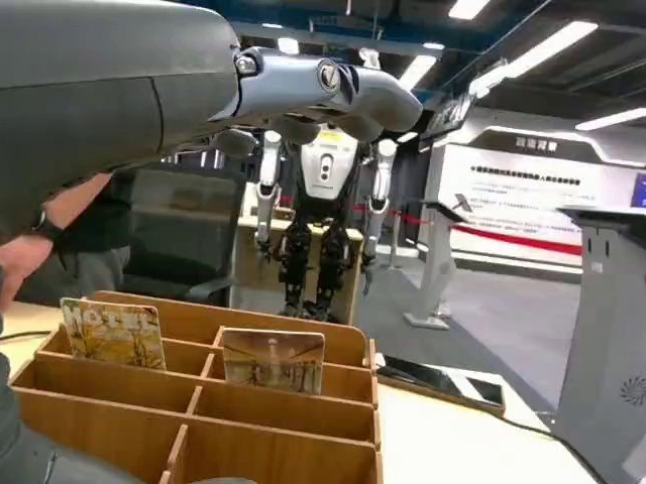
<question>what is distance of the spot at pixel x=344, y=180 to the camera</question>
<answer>The spot at pixel x=344, y=180 sits about 246.2 cm away.</answer>
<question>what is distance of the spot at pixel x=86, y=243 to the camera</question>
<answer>The spot at pixel x=86, y=243 sits about 75.8 cm away.</answer>
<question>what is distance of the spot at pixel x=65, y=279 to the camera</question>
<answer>The spot at pixel x=65, y=279 sits about 73.8 cm away.</answer>
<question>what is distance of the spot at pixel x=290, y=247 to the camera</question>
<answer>The spot at pixel x=290, y=247 sits about 265.9 cm away.</answer>
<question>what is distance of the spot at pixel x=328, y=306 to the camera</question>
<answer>The spot at pixel x=328, y=306 sits about 285.1 cm away.</answer>
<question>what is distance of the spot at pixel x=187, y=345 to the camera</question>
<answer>The spot at pixel x=187, y=345 sits about 26.1 cm away.</answer>
